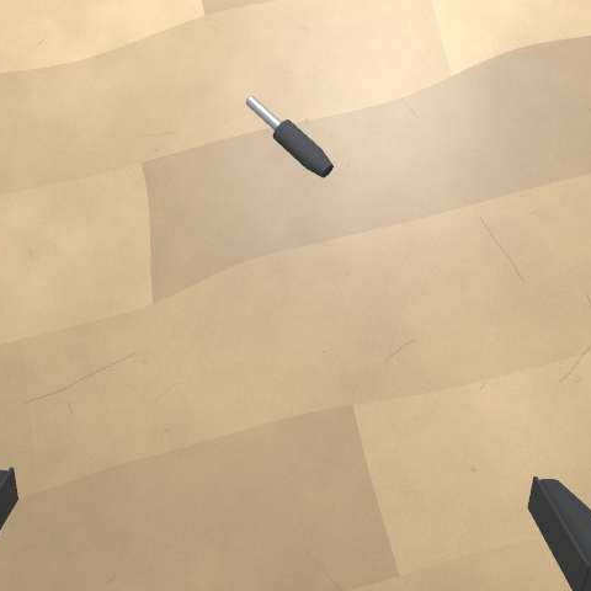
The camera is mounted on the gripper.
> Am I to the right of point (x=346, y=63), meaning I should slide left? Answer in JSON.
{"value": false}
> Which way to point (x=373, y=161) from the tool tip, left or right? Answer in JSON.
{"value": "right"}
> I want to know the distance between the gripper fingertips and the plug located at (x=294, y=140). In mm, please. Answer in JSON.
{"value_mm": 135}
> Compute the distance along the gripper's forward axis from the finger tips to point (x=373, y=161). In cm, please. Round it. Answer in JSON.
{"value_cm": 13}
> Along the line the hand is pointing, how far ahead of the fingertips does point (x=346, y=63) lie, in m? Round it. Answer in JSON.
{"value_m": 0.15}
